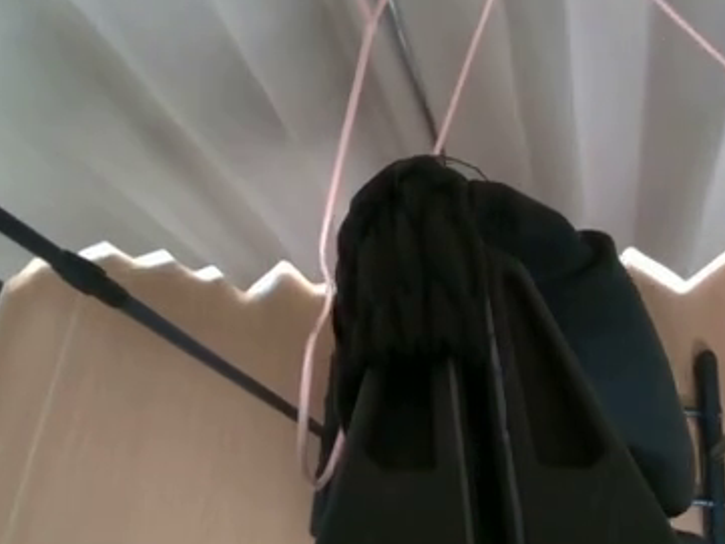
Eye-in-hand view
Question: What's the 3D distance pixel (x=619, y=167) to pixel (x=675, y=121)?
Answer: 0.135 metres

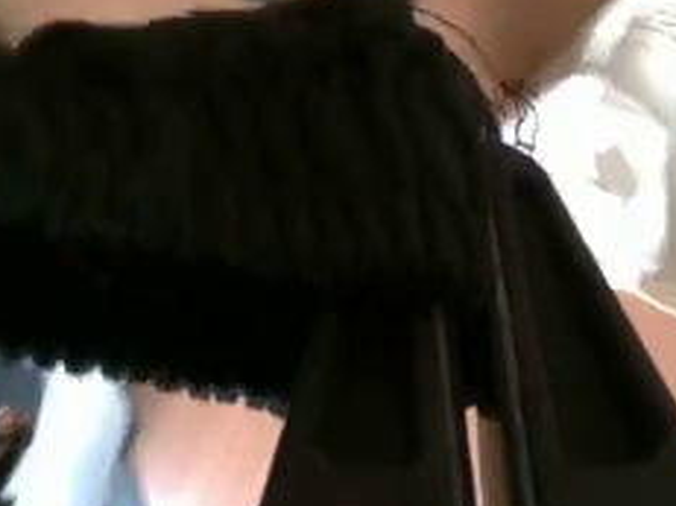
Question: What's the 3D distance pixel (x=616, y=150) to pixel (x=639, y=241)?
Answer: 0.102 metres

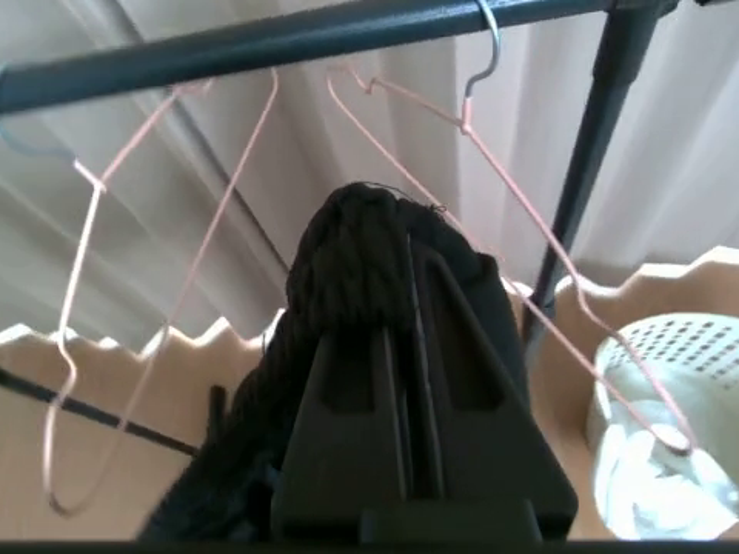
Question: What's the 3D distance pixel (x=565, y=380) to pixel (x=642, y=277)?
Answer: 0.335 metres

